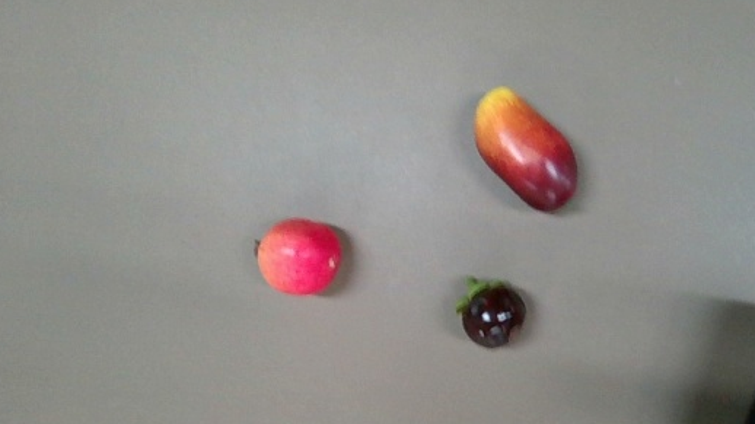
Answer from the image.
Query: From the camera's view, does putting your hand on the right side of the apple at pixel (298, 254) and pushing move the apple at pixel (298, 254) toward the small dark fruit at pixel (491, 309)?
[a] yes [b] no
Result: [b] no
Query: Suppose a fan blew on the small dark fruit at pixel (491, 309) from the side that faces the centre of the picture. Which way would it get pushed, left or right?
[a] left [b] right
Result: [b] right
